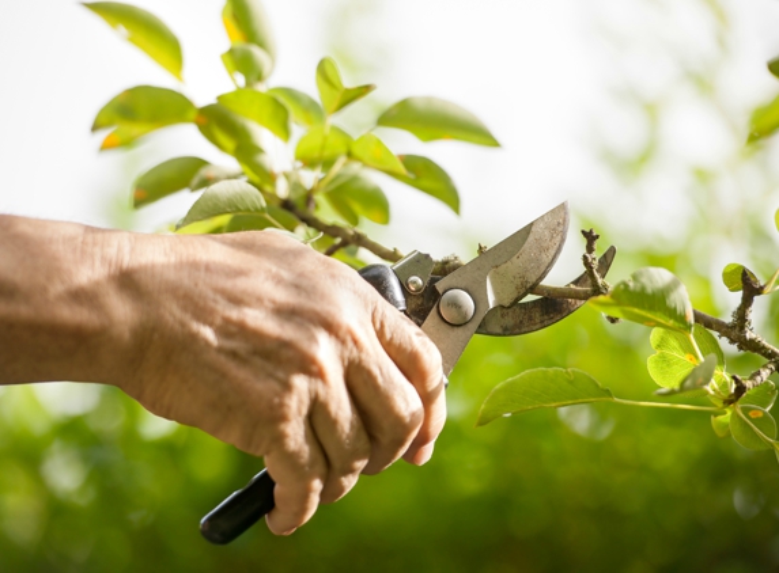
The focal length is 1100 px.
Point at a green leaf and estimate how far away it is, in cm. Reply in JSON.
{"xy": [541, 393], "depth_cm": 43.2}
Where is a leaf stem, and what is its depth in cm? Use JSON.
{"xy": [669, 405], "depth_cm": 43.9}
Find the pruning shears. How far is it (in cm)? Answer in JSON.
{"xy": [445, 321], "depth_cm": 48.3}
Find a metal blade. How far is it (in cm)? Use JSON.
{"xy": [498, 279], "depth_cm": 48.0}
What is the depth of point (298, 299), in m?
0.417
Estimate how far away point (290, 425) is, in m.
0.407
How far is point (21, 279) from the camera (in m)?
0.401
